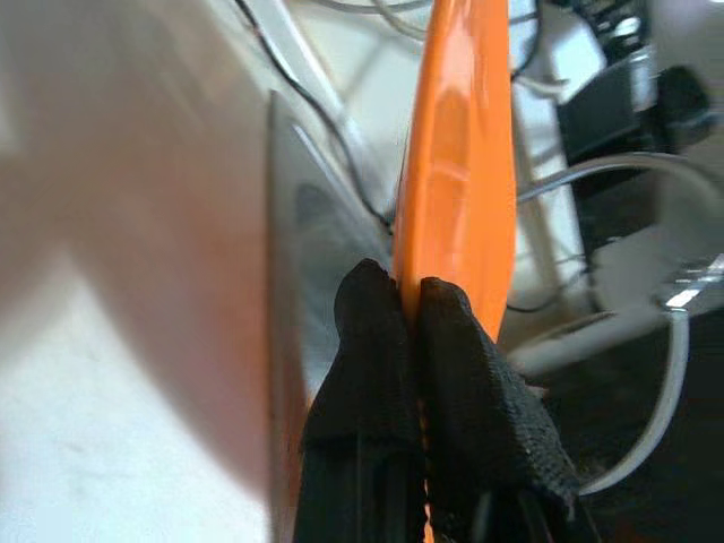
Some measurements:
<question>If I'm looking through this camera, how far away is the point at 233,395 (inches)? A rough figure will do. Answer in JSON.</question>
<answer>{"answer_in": 6}</answer>
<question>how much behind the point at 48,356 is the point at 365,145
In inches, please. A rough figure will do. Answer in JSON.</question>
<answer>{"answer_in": 16}</answer>
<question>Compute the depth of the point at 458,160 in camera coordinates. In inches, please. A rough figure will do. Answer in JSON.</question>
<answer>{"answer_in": 7}</answer>
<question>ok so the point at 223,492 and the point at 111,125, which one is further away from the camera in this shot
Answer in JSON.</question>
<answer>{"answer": "point at 111,125"}</answer>
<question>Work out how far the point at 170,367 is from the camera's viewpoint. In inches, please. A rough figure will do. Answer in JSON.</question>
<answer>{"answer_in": 5}</answer>
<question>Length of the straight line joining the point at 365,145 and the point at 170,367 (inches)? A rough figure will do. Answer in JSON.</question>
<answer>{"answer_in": 17}</answer>
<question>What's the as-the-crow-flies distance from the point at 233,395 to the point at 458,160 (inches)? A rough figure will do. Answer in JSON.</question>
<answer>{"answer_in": 5}</answer>
